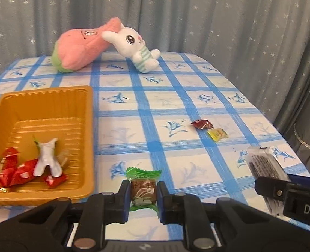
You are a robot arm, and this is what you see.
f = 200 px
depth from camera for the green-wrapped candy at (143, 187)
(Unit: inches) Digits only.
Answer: 5.4
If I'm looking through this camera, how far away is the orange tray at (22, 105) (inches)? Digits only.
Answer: 14.9
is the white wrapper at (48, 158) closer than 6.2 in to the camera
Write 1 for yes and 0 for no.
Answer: 0
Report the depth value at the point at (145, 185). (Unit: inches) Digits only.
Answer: 5.4
